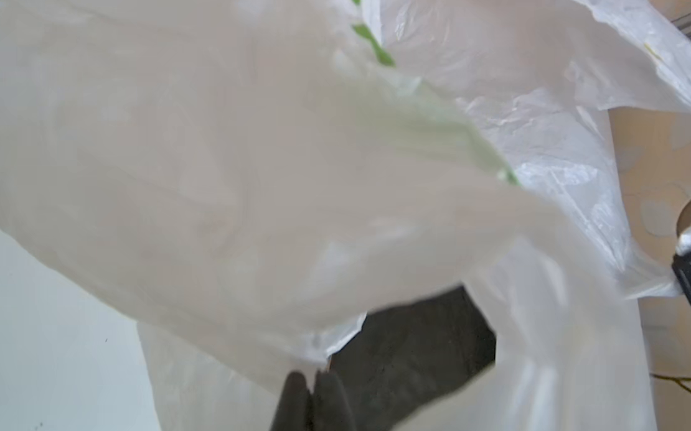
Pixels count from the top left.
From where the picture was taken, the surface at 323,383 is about 9 centimeters away.
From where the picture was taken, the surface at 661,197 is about 78 centimeters away.
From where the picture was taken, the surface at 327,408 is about 8 centimeters away.
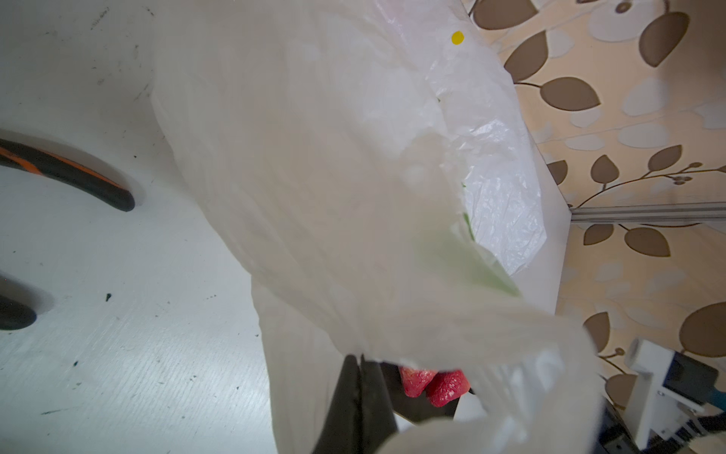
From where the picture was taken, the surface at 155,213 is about 20 centimeters away.
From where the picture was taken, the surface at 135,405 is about 19 centimeters away.
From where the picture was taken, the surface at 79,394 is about 17 centimeters away.
